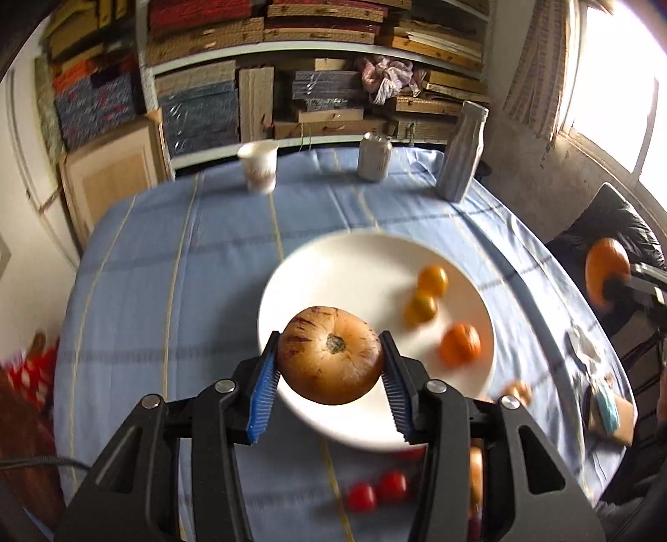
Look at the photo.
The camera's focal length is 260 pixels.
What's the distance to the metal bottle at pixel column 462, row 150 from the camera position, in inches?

16 in

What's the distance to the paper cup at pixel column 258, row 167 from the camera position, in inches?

16 in

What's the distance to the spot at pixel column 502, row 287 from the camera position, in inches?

13 in

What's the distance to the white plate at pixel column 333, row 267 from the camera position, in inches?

12 in

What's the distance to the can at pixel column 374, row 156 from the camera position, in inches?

18 in

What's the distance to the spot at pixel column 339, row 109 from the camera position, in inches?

44 in

